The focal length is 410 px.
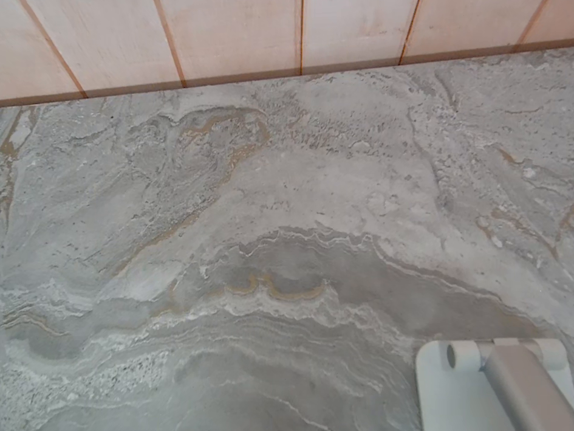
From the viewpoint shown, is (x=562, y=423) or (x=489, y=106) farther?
(x=489, y=106)

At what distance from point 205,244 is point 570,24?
0.243 meters

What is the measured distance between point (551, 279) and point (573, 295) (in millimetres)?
11

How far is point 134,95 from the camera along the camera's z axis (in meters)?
0.246

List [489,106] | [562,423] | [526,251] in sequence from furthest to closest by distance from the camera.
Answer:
[489,106], [526,251], [562,423]

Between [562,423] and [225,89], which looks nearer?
[562,423]

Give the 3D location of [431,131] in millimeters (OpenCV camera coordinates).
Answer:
(79, -44, 238)

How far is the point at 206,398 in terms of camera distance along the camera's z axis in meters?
0.192

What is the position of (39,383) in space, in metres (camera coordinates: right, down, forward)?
(-0.126, 0.080, 0.193)

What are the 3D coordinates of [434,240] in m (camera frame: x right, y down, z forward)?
(0.074, 0.012, 0.217)

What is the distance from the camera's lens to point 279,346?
200 millimetres

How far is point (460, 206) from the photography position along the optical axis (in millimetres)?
224

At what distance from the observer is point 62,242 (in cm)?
21.6

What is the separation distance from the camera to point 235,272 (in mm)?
212

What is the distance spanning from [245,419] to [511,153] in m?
0.191

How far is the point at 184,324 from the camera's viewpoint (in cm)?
20.3

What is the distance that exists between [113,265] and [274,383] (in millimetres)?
103

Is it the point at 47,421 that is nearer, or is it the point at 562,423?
the point at 562,423

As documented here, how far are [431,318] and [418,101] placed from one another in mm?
115

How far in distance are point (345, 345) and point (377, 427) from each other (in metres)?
0.036

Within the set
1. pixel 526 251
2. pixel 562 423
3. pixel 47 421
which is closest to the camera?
pixel 562 423

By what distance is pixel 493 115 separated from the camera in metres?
0.241

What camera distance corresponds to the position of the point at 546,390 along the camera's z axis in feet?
0.518
